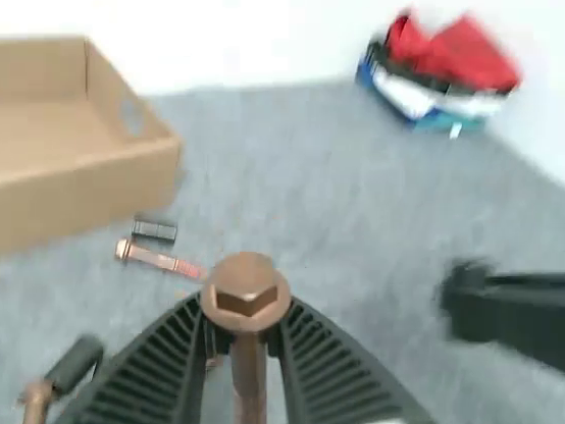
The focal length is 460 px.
Identify the one closer to the camera: the spot at (384, 154) or the spot at (175, 383). Answer: The spot at (175, 383).
Has the copper bolt @ (244, 292) got more than 6.6 centimetres of space between it and the camera? (yes/no) Answer: Yes.
please estimate depth for the spot at (130, 350)
I need it in centimetres. Answer: 10.0 centimetres.
I'd like the distance from the camera to the spot at (248, 32). I need it in centimetres. Answer: 56.6 centimetres.
Q: distance between the copper bolt @ (244, 292) and the spot at (175, 383) (centimetres)? Answer: 2.8 centimetres.
Between the spot at (384, 154) and the spot at (312, 177), what's the distance (centimetres)? Answer: 12.9 centimetres.
